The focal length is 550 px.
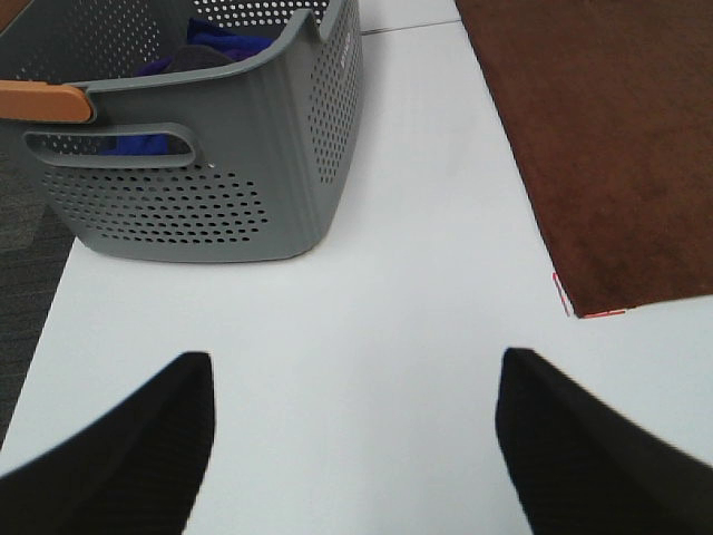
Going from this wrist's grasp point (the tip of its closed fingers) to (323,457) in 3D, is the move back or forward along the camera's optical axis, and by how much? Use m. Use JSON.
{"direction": "forward", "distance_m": 0.238}

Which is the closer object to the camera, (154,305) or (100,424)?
(100,424)

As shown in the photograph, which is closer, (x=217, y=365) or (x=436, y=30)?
(x=217, y=365)

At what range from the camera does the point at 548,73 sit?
1.927ft

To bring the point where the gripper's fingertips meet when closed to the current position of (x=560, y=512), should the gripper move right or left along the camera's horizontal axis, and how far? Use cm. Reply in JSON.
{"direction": "right", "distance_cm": 3.4}

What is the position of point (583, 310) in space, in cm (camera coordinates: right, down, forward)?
(16.7, 4.9, 40.4)

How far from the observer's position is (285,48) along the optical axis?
1.052 feet

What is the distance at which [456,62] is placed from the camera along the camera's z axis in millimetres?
623

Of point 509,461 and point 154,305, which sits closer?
point 509,461

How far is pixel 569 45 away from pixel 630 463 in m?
0.628

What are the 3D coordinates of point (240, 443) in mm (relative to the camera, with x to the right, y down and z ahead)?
(-77, 134, 372)

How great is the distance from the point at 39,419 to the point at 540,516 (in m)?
0.407

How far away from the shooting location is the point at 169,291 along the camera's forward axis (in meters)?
0.462

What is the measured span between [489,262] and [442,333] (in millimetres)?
76

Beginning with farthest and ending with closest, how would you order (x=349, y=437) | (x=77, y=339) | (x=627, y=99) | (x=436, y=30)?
(x=436, y=30), (x=627, y=99), (x=77, y=339), (x=349, y=437)

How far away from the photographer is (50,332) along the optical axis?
0.451 meters

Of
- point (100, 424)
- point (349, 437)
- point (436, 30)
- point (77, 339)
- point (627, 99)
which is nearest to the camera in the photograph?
point (100, 424)

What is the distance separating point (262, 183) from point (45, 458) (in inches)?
12.47

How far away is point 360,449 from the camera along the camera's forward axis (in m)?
0.359

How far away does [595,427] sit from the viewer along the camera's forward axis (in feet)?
0.279

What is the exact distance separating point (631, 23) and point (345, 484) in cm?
58.1

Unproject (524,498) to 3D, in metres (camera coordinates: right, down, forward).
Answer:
(0.033, 0.049, 0.107)

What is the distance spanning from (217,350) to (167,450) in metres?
0.338

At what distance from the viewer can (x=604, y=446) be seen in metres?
0.080

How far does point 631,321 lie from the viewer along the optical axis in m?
0.395

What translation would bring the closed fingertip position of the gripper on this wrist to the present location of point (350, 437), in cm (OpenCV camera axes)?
(-0.3, 9.7, 24.4)

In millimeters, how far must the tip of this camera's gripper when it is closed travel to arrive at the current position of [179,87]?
250
